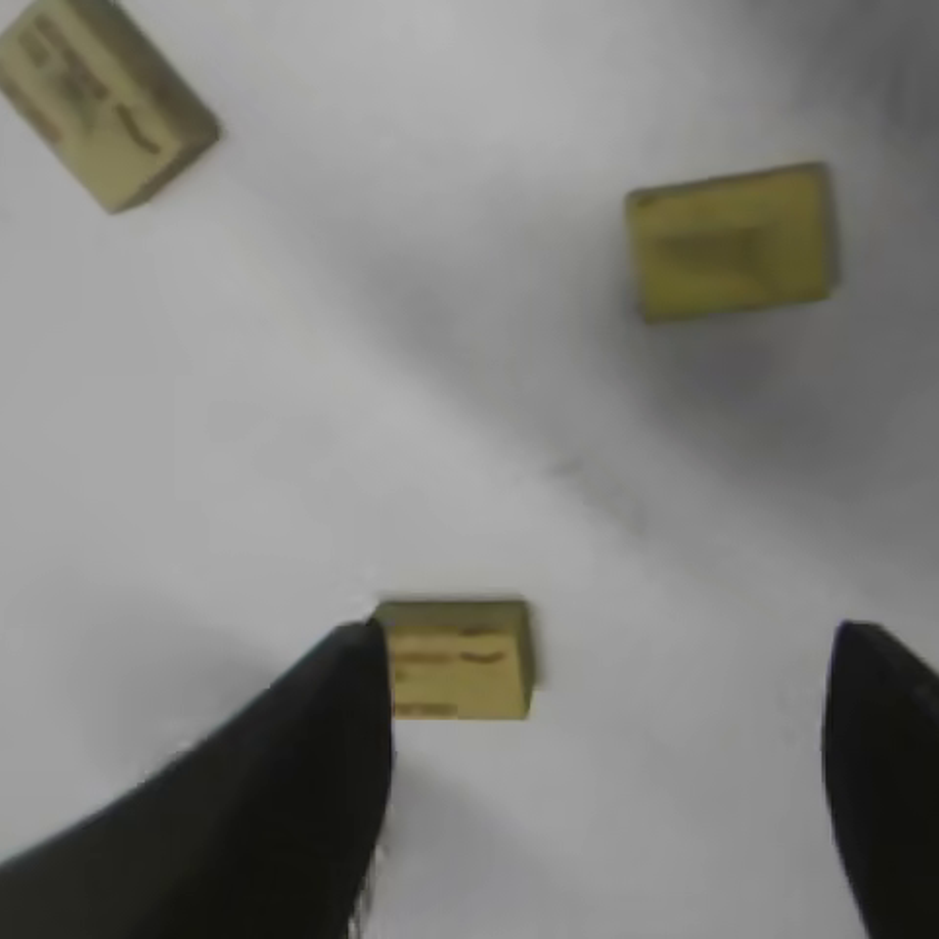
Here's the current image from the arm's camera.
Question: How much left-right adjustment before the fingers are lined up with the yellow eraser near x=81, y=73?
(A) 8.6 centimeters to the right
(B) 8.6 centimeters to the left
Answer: (B) 8.6 centimeters to the left

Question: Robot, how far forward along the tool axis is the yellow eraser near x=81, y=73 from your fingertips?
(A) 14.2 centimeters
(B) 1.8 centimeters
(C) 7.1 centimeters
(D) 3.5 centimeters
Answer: (C) 7.1 centimeters

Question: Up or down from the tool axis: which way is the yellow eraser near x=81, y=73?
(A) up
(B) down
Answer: (A) up

